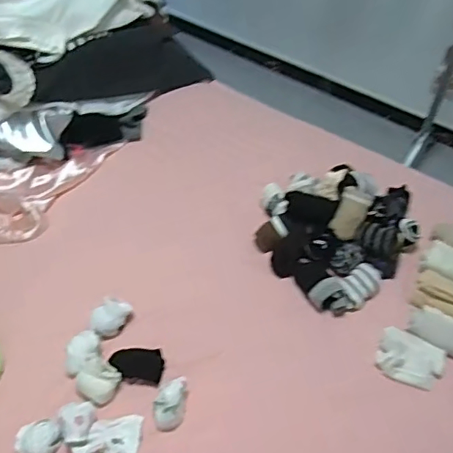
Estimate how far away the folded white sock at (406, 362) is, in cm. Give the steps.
Opposite edges: (376, 349), (443, 373)
True size: about 12.4 cm
Size in pixels = sqrt((443 - 376)^2 + (373 - 349)^2) = 71 px
Focal length: about 530 px
Depth = focal length * true size / size in pixels = 530 * 12.4 / 71 = 92.6 cm
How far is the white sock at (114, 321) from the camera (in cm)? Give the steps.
Opposite edges: (128, 302), (101, 338)
True size: about 8.2 cm
Size in pixels = sqrt((128 - 101)^2 + (338 - 302)^2) = 45 px
Depth = focal length * true size / size in pixels = 530 * 8.2 / 45 = 96.6 cm
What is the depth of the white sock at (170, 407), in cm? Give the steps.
Opposite edges: (174, 378), (166, 431)
True size: about 8.7 cm
Size in pixels = sqrt((174 - 166)^2 + (431 - 378)^2) = 54 px
Depth = focal length * true size / size in pixels = 530 * 8.7 / 54 = 85.4 cm
